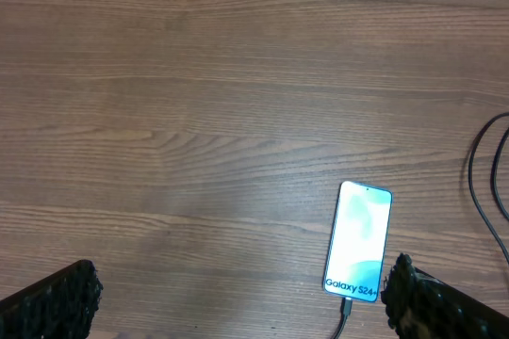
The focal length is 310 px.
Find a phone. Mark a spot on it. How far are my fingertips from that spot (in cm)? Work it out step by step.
Where the fingertips would meet: at (244, 278), depth ≈ 9.5 cm
Phone: at (356, 249), depth ≈ 42.8 cm
Forward = object depth − fingertip depth = 42.8 − 9.5 = 33.3 cm
Right of the fingertips ≈ 15.4 cm
Down from the fingertips ≈ 7.7 cm
Straight-line distance = √(forward² + right² + down²) = √(33.3² + 15.4² + 7.7²) = 37.5 cm
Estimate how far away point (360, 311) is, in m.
0.42
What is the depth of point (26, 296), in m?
0.07
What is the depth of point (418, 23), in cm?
50.5
